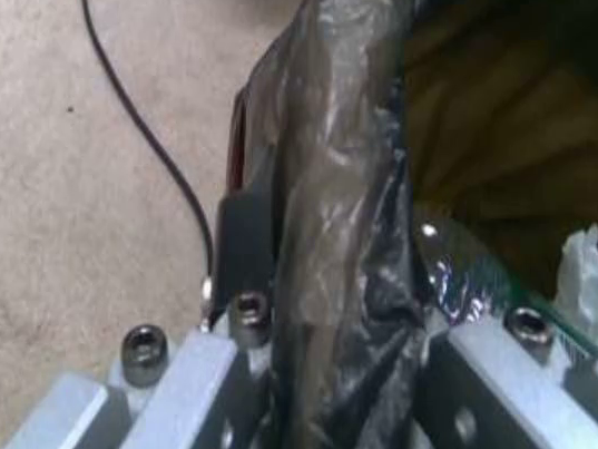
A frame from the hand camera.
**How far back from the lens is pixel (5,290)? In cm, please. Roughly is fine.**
41 cm

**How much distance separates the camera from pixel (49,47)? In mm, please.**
526 mm

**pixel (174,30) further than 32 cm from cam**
yes

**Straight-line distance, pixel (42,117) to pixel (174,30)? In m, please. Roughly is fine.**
0.16 m

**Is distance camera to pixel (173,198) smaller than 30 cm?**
no

